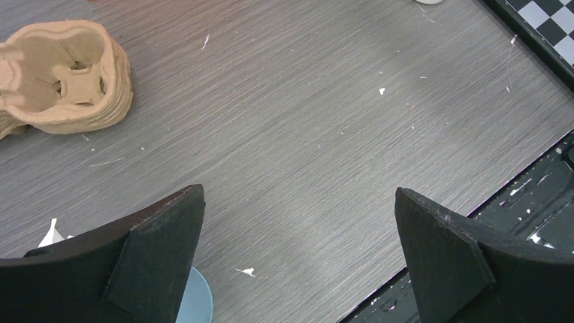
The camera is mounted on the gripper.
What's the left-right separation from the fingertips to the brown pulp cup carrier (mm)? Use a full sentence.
The side-to-side move that centers the gripper on the brown pulp cup carrier is 266 mm to the left.
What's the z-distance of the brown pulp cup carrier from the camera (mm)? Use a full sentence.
In this image, the depth of the brown pulp cup carrier is roughly 349 mm.
